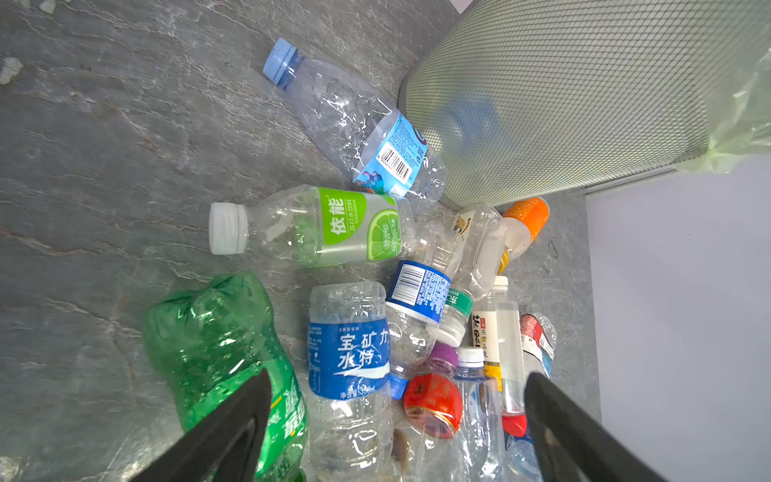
quick check: the green bottle near (210, 337) left or right of the tool tip
Tell me briefly.
Left, judging by the image.
How far back from the lens is the green bottle near (210, 337)? Tell me briefly.
I'd estimate 5.6 inches.
